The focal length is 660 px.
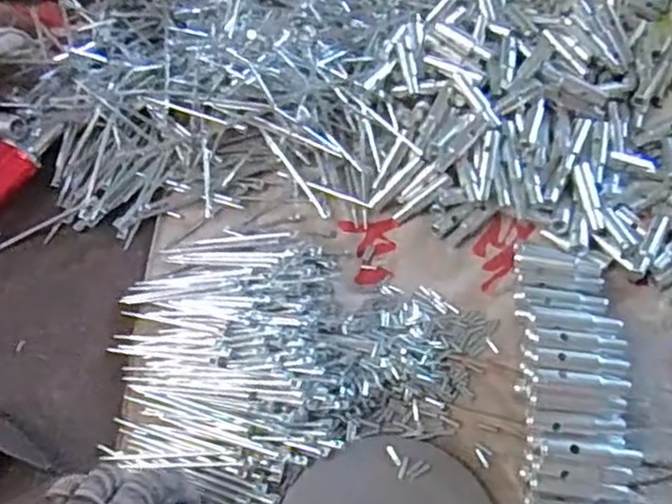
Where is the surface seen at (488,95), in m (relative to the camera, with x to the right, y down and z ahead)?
(0.114, -0.118, 0.496)

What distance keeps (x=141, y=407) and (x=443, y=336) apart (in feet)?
0.65

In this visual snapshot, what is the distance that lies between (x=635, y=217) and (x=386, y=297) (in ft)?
0.60

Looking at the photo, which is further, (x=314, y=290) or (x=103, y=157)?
(x=103, y=157)

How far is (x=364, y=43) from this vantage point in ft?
1.73

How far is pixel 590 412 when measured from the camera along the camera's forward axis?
35.9 centimetres

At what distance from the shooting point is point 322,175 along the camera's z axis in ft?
1.65

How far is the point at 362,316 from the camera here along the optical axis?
0.45 m

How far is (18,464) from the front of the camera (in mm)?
397

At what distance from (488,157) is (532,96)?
0.06 metres

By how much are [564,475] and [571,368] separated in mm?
57

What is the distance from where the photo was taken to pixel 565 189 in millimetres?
479

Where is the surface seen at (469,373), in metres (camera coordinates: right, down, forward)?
(0.085, 0.077, 0.423)

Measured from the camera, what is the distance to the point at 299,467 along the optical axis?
1.273 feet

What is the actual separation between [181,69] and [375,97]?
158 millimetres

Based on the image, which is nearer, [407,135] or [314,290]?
[314,290]

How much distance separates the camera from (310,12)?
0.55 meters

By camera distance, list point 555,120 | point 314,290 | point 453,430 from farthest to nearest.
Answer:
point 555,120
point 314,290
point 453,430

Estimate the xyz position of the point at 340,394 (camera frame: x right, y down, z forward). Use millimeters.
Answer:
(3, 88, 409)

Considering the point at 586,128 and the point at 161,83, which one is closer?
the point at 586,128

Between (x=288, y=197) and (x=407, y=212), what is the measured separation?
0.09 meters

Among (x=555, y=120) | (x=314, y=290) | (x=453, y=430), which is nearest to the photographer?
(x=453, y=430)

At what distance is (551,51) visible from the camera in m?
0.50
